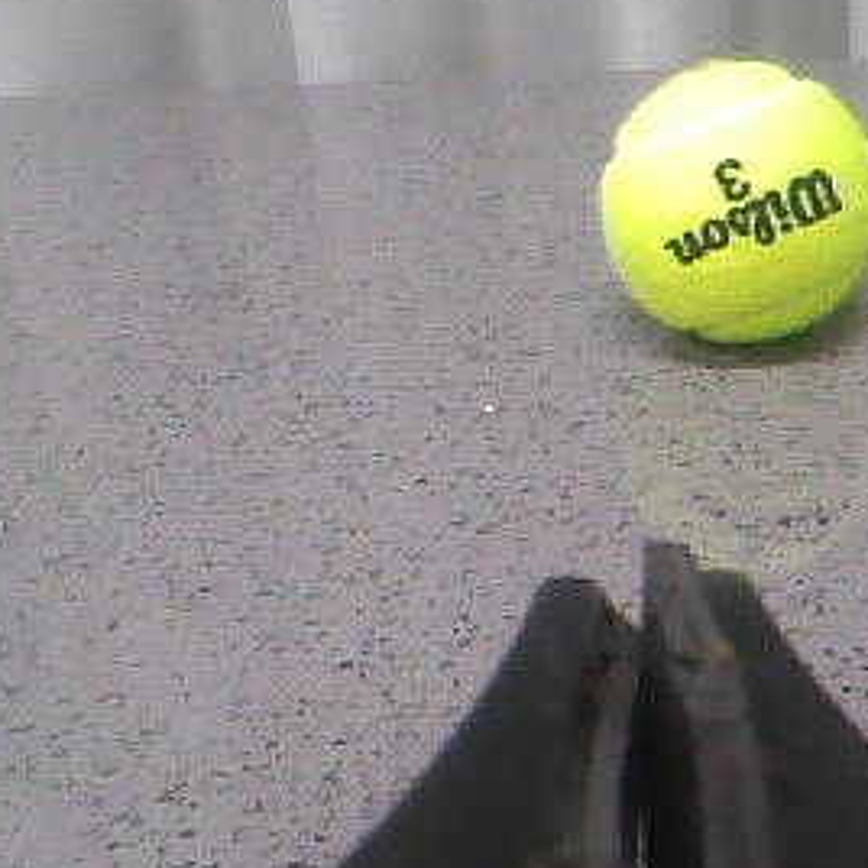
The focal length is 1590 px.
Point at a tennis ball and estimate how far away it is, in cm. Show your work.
Location: (743, 179)
Endpoints: (698, 335), (786, 71)
Apparent size = √((786 - 698)² + (335 - 71)²) = 278 px
True size ≈ 6.5 cm
Distance = focal length · true size / apparent size = 1590 · 6.5 / 278 = 37.2 cm
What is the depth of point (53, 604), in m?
0.301
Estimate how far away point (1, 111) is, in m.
0.656
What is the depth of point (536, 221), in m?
0.484
